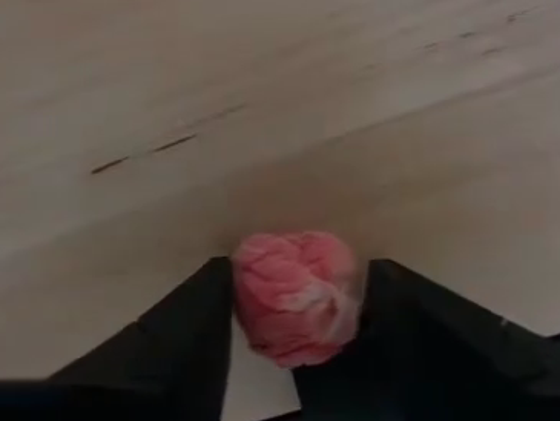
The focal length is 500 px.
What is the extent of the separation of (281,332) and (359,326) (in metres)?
0.02

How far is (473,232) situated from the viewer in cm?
10.7

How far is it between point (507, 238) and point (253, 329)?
0.06 m

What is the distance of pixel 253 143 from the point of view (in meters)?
0.10

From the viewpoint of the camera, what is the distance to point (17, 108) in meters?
0.10

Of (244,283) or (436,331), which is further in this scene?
(244,283)

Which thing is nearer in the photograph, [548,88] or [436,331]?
[436,331]

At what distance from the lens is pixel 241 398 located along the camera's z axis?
0.383ft

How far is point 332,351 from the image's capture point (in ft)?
0.33

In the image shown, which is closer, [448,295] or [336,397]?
[448,295]

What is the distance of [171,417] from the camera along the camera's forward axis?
0.197 ft

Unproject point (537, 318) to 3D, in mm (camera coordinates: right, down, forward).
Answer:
(56, 24, 112)

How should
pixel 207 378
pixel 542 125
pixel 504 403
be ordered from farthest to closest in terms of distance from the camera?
1. pixel 542 125
2. pixel 207 378
3. pixel 504 403

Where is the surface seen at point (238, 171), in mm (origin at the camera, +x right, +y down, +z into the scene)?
(-9, -8, 104)

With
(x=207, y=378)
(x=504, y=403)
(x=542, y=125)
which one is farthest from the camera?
(x=542, y=125)

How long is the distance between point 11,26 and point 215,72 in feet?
0.14

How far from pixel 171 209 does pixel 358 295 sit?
44 mm

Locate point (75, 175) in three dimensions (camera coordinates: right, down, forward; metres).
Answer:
(-0.044, -0.007, 0.104)

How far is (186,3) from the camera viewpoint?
0.10m

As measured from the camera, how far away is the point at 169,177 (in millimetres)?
104

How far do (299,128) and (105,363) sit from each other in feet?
0.20

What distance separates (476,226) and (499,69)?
1.26 inches

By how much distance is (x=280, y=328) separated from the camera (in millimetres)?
95
